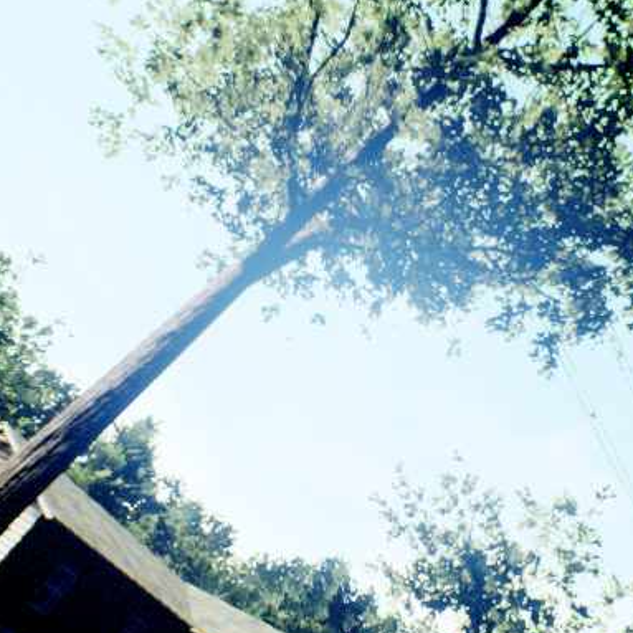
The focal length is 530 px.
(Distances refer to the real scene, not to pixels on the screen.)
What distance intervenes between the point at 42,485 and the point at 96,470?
6372 centimetres

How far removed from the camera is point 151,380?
801 cm

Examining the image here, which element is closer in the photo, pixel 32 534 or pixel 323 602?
pixel 32 534

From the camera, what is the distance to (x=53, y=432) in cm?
702

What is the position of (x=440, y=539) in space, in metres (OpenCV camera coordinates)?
(8.65, 15.52, 35.02)

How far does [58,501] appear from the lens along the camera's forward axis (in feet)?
63.0

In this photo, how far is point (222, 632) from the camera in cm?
2363

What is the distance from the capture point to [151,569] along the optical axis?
2471cm

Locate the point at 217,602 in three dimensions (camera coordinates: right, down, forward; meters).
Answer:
(-5.58, 16.29, 28.93)

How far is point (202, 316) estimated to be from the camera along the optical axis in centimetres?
877

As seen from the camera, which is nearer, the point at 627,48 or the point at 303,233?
the point at 627,48

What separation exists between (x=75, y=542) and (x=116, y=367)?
1517cm

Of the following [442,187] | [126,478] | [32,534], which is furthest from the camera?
[126,478]

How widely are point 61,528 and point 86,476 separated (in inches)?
1912

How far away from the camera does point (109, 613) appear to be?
20891mm

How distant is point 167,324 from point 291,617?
6669cm

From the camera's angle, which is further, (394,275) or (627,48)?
(394,275)

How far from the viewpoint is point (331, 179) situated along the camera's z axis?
10356 millimetres

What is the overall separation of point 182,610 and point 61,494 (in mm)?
8171

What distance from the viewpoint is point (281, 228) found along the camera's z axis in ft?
32.6

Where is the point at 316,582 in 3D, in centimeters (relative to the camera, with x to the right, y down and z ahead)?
(12, 3742, 7104)

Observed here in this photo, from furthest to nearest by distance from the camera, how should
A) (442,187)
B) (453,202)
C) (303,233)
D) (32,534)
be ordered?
1. (32,534)
2. (453,202)
3. (442,187)
4. (303,233)

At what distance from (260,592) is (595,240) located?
65789mm
